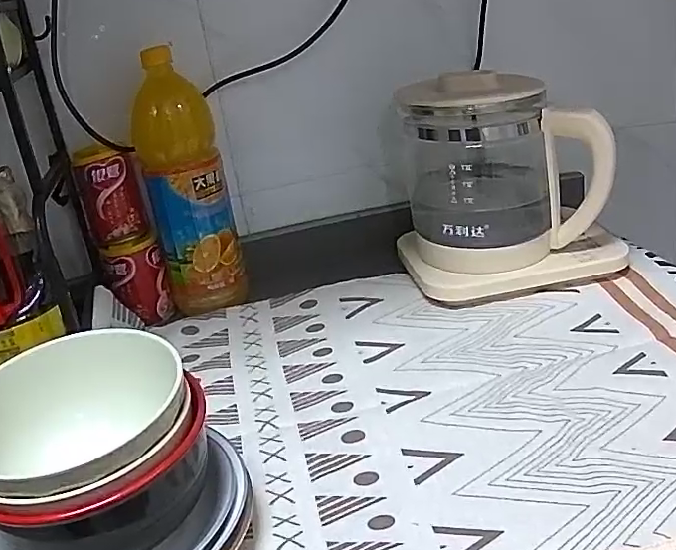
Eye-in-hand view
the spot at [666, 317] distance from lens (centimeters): 62.3
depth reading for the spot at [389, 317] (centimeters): 69.2
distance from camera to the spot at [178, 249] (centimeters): 72.2
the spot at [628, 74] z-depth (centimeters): 84.3
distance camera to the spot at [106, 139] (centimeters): 68.4
